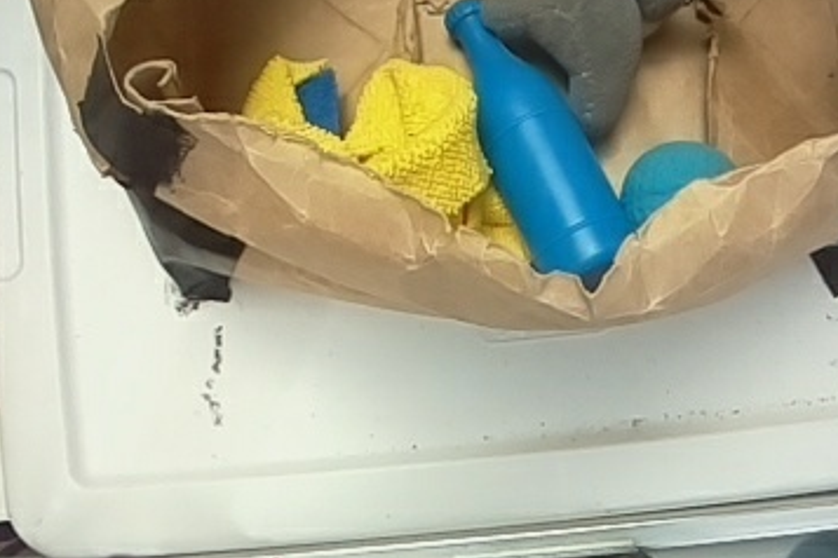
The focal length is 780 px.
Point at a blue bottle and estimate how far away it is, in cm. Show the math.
Pixel: (529, 148)
Opposite edges: (492, 162), (576, 120)
Size in the image = sqrt((576 - 492)^2 + (162 - 120)^2) = 94 px
Physical size ≈ 3.1 cm
Distance = focal length * physical size / size in the image = 780 * 3.1 / 94 = 25.7 cm
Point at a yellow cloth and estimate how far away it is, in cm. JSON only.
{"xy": [400, 130], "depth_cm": 24.3}
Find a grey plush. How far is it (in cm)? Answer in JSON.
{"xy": [611, 5], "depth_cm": 24.6}
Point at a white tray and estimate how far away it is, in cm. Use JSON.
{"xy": [515, 425], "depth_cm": 27.0}
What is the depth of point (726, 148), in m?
0.27
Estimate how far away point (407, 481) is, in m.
0.27
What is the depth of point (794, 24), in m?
0.28
